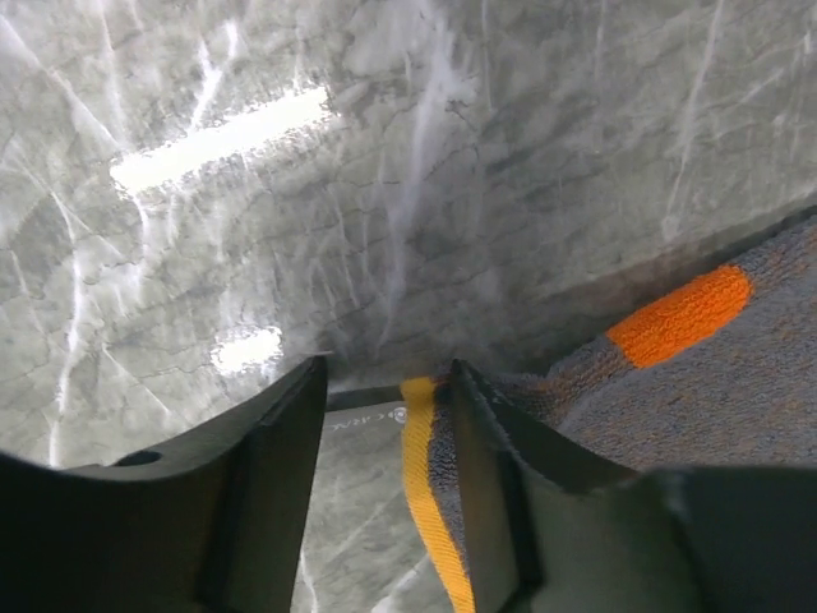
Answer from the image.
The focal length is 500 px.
From the end effector fingertips to the orange edge strip near (418, 390) it is 14 mm.
Distance from the claw tips to the towel near (702, 379) is estimated at 102 mm.
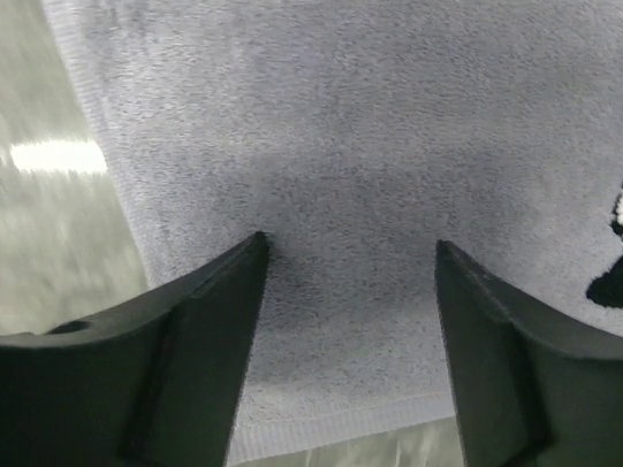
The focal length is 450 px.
From the end effector fingertips to the grey towel near (364, 89) it is 52 mm.
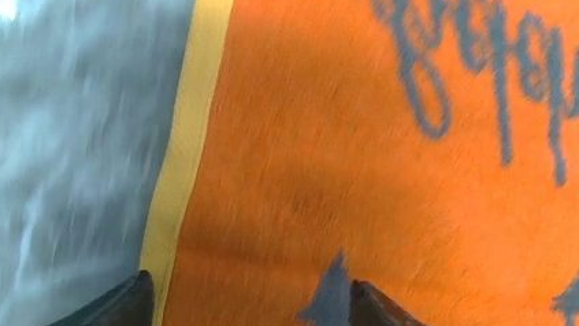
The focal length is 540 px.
From the end effector fingertips to the orange edge strip near (164, 217) it is 31 mm.
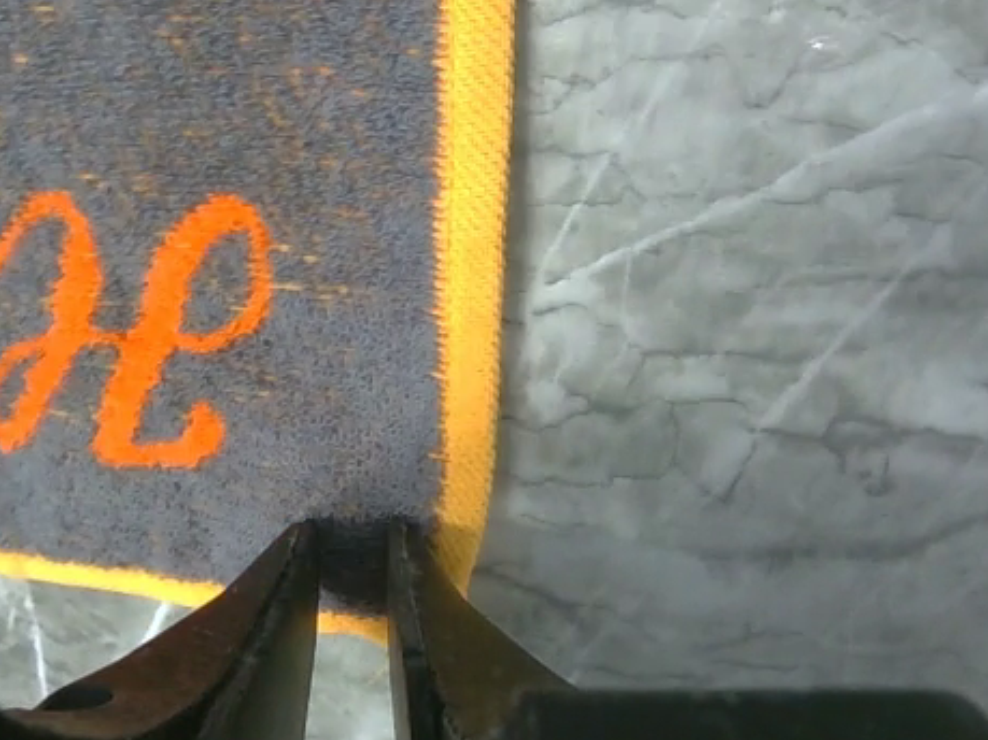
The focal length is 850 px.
From the end effector fingertips to the orange edge strip near (472, 171) it is 66 mm.
